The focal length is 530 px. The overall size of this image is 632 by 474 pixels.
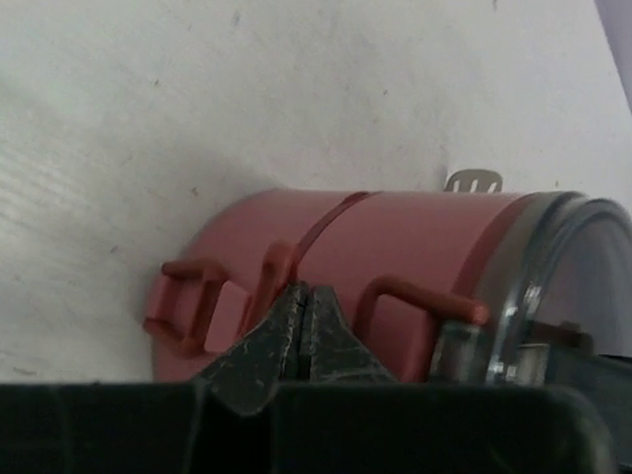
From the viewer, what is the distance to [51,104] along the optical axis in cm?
18.8

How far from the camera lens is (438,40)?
0.36 meters

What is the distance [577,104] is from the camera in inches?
21.88

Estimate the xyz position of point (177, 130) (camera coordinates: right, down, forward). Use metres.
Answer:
(-0.058, -0.045, 0.224)

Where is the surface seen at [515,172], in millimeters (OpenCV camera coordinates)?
(177, -57, 460)

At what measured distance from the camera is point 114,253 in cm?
20.8

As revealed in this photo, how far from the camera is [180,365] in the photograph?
0.20 metres

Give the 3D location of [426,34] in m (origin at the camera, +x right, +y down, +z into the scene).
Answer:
(0.073, -0.135, 0.348)

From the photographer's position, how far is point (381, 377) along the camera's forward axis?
0.08 meters

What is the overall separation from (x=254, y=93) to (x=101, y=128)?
0.08m

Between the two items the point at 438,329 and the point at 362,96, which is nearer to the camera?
the point at 438,329

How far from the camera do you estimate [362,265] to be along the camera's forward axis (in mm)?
159

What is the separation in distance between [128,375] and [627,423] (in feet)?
0.58

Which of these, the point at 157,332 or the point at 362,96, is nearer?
the point at 157,332

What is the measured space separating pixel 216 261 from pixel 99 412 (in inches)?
7.00

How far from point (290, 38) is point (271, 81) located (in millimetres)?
26

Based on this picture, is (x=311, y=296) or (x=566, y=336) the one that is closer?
(x=311, y=296)

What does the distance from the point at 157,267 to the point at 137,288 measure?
0.01 meters

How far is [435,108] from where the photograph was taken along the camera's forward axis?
1.185 feet

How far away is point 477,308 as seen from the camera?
12.5 centimetres

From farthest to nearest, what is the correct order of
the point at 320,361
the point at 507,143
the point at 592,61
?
the point at 592,61, the point at 507,143, the point at 320,361

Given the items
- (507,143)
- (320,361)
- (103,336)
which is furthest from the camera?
(507,143)
